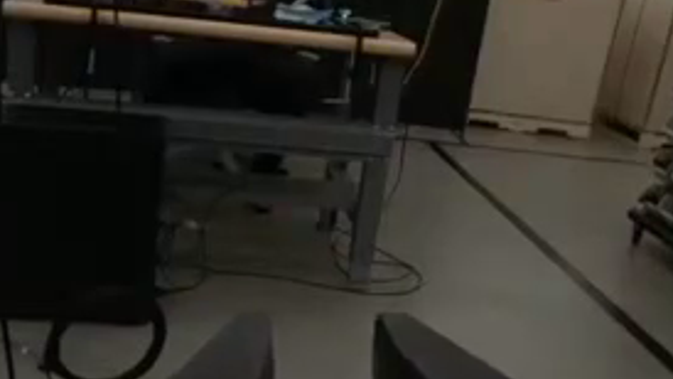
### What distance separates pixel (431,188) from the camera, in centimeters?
About 354.7 cm.

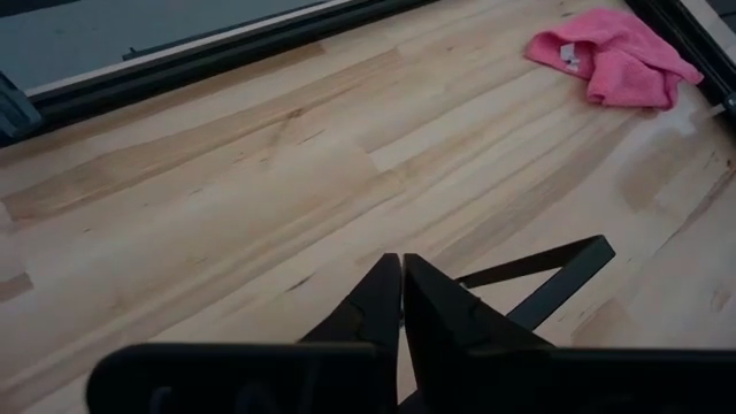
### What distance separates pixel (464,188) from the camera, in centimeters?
About 37.4 cm.

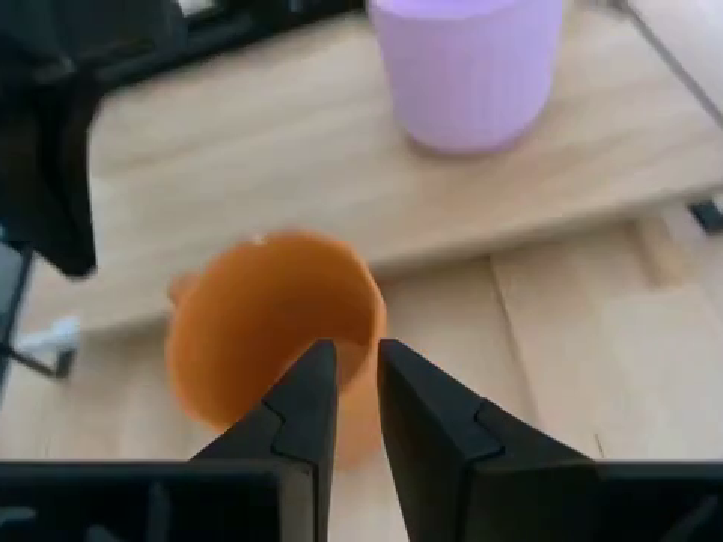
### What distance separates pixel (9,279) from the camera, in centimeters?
About 152.5 cm.

